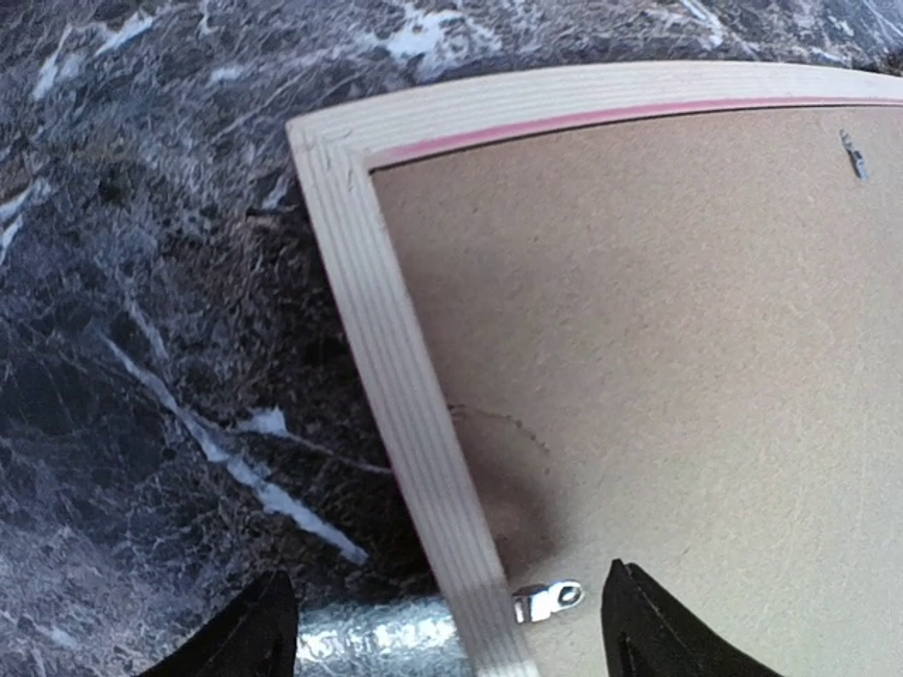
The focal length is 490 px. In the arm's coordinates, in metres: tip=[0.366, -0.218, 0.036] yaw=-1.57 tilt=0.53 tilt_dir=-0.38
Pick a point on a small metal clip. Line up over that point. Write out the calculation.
Small metal clip: at (538, 602)
Where the gripper would land: (438, 573)
Error right in the image ≈ 0.028 m
Error up in the image ≈ -0.015 m
Image right, in the arm's axes = (cos(yaw), sin(yaw)) = (cos(-1.57), sin(-1.57)) = (0.001, -1.000)
Image up, in the arm's axes = (-sin(yaw), cos(yaw)) = (1.000, 0.001)
Move = error right × image right + error up × image up = 0.028 × (0.001, -1.000) + (-0.015) × (1.000, 0.001) = (-0.015, -0.028) m
Target = tip + move = (0.366, -0.218) + (-0.015, -0.028) = (0.351, -0.246) m
Distance to move = √((-0.015)² + (-0.028)²) = 0.032 m
Already lined up (within 0.02 m)? 0.032 ≥ 0.02, so no
